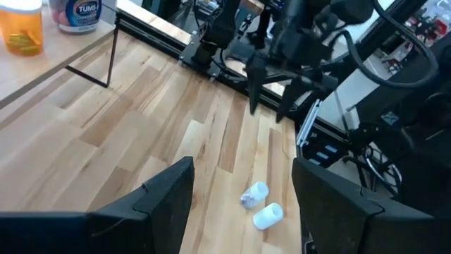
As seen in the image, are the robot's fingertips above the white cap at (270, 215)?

yes

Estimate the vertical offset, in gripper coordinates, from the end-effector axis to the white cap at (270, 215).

down by 239 millimeters

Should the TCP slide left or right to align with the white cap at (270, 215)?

right

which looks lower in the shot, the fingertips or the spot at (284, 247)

the spot at (284, 247)

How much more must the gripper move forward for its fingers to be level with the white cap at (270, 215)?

246 millimeters

